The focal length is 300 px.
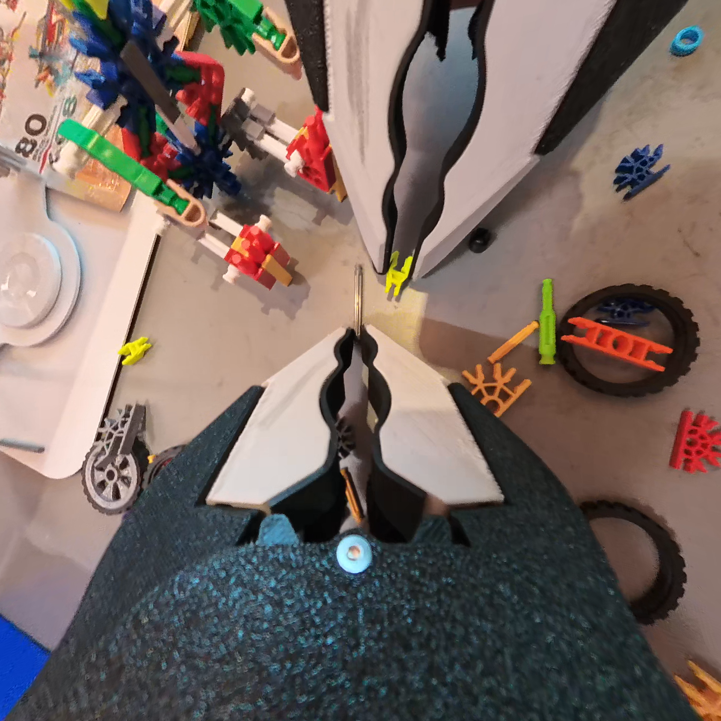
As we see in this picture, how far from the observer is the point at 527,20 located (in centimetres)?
6.7

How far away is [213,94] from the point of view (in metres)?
0.133

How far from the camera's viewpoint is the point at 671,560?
0.372ft

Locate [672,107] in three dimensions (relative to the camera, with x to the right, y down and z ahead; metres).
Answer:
(0.131, -0.106, 0.127)

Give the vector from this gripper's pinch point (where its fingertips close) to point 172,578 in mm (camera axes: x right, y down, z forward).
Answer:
(-32, 53, -100)

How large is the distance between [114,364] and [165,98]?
14.6 cm

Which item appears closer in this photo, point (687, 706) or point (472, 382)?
point (687, 706)

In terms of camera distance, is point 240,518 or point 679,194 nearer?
point 240,518

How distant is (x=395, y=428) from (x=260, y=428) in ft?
0.118

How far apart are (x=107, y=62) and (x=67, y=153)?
1.21 inches

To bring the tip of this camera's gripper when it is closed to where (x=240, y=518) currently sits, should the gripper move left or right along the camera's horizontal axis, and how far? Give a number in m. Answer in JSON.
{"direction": "left", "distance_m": 0.024}

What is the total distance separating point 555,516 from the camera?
60mm

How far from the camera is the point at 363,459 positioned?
0.150 m

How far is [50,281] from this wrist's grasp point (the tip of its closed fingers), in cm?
20.2

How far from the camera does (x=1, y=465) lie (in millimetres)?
206

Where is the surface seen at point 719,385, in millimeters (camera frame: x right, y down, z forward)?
(140, 10, 118)

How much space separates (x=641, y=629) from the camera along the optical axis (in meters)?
0.119

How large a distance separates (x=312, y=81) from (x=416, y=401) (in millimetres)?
97

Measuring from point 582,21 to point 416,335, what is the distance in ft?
0.342

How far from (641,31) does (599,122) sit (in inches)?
3.49

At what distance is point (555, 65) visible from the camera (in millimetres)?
72

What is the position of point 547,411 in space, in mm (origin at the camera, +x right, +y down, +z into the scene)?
(82, 22, 132)

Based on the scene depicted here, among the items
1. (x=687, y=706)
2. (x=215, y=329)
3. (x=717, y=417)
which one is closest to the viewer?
(x=687, y=706)

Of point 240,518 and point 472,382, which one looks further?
point 472,382

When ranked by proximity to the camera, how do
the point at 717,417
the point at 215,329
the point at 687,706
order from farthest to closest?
the point at 215,329
the point at 717,417
the point at 687,706

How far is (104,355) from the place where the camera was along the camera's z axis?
187mm

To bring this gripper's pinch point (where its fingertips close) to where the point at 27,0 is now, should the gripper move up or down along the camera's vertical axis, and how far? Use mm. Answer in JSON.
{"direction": "up", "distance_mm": 242}
